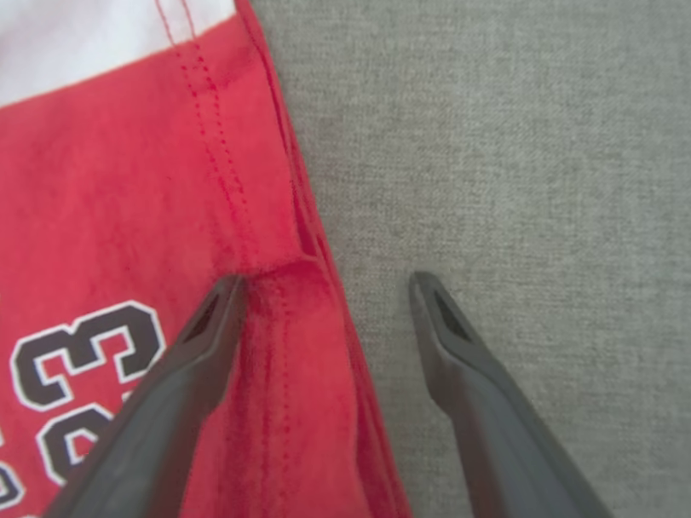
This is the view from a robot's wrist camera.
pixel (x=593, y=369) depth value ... 9.6 cm
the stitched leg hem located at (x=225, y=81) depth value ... 11.6 cm
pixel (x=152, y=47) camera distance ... 12.0 cm
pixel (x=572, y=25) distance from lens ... 10.4 cm
